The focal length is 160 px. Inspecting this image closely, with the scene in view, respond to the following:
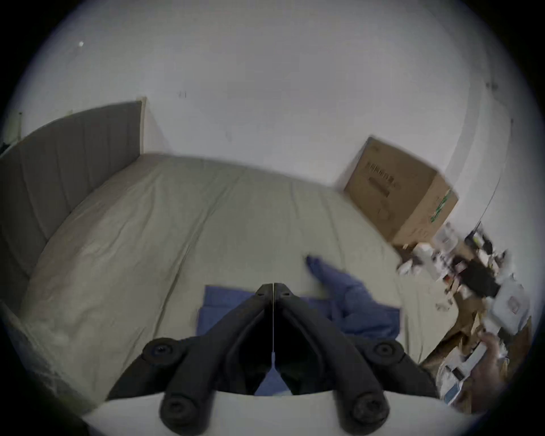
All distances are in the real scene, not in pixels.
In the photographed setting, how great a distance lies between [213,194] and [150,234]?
0.993 ft

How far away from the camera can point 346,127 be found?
2.972ft

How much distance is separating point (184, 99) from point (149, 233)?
2.689 ft

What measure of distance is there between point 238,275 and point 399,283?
64.5 centimetres

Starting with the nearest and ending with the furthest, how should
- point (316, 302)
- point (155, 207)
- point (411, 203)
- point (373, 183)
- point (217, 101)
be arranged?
point (316, 302)
point (155, 207)
point (411, 203)
point (217, 101)
point (373, 183)

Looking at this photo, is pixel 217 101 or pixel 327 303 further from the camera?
pixel 217 101

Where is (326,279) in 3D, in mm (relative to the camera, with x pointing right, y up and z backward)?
(147, -166, -404)

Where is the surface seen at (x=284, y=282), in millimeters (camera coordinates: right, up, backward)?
(30, -166, -398)

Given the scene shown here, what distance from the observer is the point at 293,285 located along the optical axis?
1.297 feet

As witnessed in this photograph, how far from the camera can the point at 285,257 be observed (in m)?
0.470

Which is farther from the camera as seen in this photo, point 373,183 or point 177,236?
point 373,183

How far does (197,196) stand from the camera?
23.01 inches

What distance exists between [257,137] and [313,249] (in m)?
0.747

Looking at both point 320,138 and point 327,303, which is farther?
point 320,138

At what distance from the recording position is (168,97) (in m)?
0.646

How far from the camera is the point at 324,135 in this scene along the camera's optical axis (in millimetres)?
937

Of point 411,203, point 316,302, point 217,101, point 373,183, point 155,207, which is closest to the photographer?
point 316,302

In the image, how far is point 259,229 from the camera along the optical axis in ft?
1.757

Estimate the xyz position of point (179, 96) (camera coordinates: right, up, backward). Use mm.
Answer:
(-548, 718, -661)

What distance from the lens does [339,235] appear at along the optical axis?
0.649m

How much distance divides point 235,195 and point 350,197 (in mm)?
872

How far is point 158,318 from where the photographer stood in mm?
228

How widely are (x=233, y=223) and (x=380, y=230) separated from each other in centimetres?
82.8
